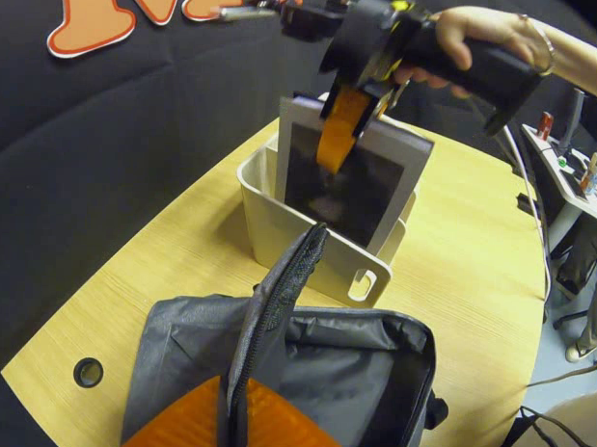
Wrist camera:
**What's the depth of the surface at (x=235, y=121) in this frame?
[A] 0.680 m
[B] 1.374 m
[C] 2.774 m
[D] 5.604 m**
A

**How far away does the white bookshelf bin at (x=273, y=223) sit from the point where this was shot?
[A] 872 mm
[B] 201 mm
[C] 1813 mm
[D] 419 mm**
D

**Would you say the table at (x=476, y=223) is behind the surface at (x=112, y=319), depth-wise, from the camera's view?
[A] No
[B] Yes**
B

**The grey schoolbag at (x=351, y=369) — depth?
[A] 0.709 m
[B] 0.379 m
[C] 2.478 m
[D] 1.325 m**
B

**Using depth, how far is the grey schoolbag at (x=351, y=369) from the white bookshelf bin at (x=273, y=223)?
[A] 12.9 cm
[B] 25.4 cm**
B

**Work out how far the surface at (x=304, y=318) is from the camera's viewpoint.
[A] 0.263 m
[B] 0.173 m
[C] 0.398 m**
C

